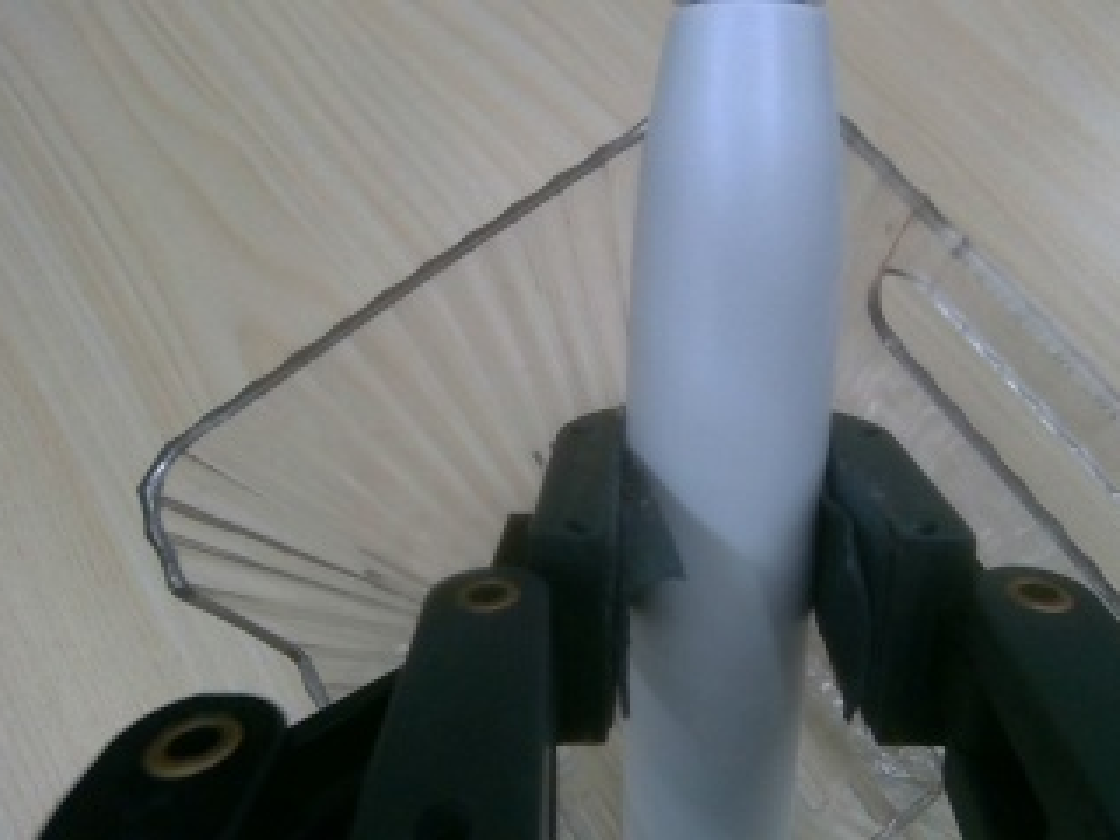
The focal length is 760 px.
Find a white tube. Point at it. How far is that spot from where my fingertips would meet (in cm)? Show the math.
Where the fingertips would meet: at (706, 463), depth: about 11.2 cm
White tube: at (736, 253), depth: about 8.2 cm
Ahead = object depth - fingertip depth = 8.2 - 11.2 = -3.0 cm
Right of the fingertips: about 0.1 cm
Down from the fingertips: about -2.4 cm
Total distance = sqrt(ahead^2 + right^2 + down^2) = sqrt((-3.0)^2 + 0.1^2 + (-2.4)^2) = 3.8 cm
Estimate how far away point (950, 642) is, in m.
0.07
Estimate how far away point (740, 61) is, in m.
0.08
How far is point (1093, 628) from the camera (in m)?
0.06
